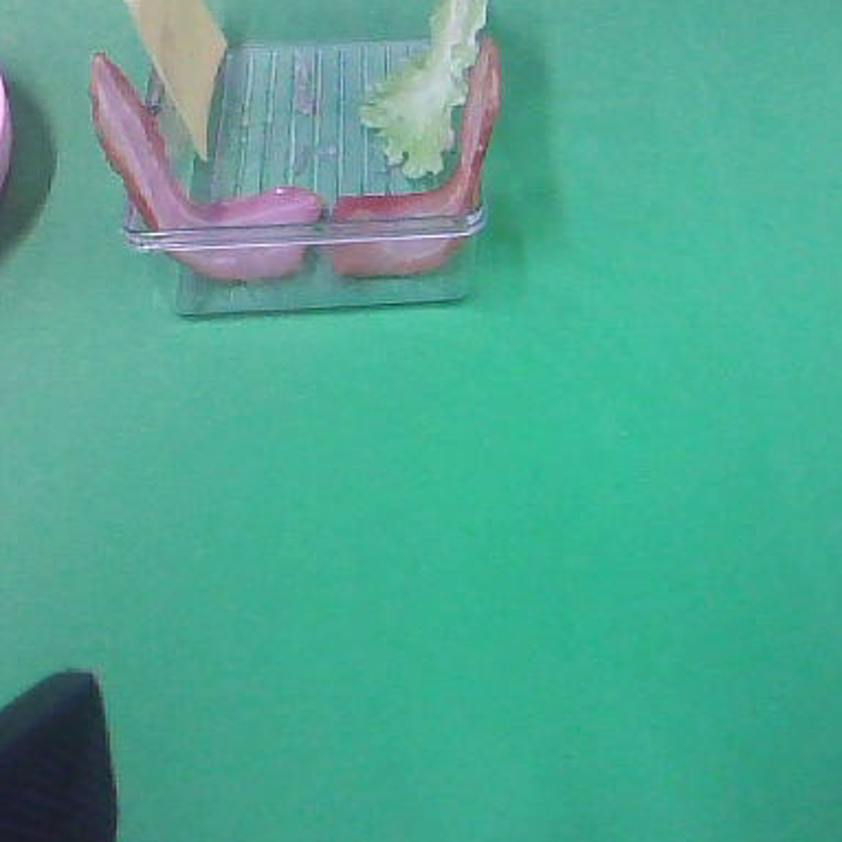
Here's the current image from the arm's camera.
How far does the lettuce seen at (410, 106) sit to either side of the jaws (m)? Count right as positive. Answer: -0.020
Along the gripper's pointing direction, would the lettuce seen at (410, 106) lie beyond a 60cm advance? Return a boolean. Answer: False
